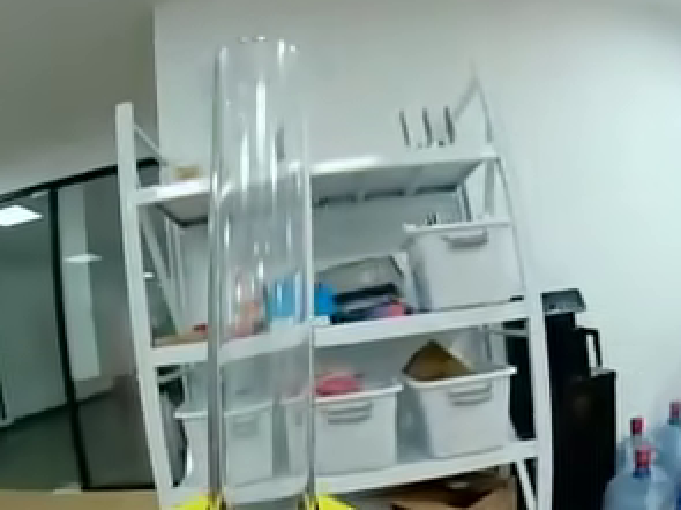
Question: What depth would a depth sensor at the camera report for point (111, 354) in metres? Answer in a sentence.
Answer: I'd say 3.01 m.

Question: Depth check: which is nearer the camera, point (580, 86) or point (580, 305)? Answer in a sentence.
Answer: That's point (580, 305).

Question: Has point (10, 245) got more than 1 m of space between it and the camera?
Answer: yes

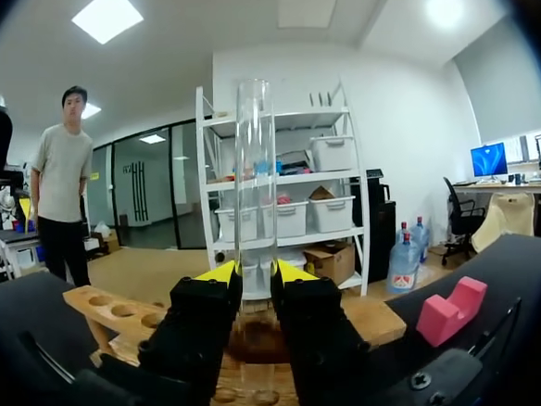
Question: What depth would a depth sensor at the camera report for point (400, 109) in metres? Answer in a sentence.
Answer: I'd say 1.65 m.

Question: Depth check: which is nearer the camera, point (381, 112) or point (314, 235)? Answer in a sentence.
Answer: That's point (314, 235).

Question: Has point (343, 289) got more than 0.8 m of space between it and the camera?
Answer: yes

